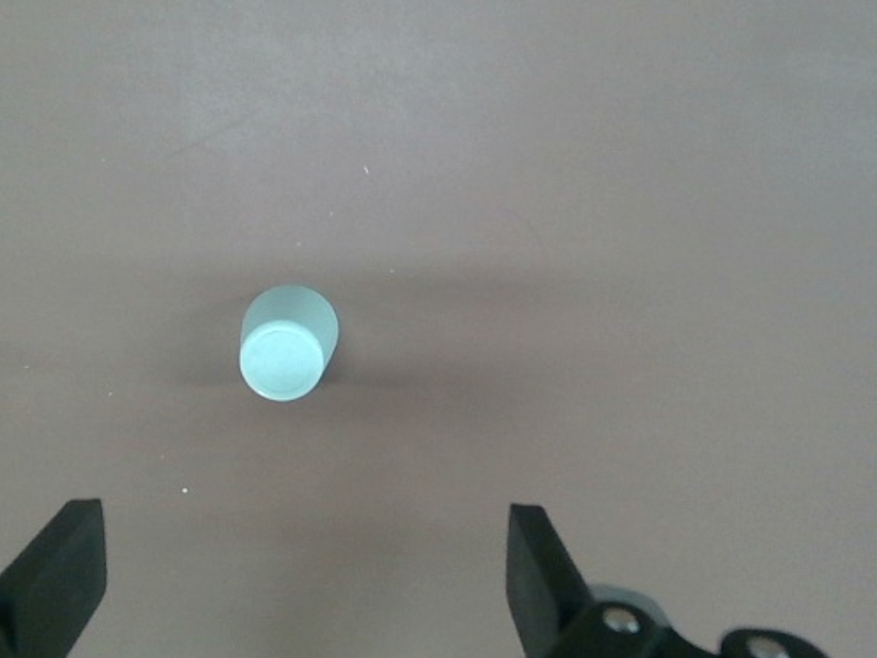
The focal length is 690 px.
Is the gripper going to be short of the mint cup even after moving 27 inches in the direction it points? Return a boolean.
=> false
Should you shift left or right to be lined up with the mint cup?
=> left
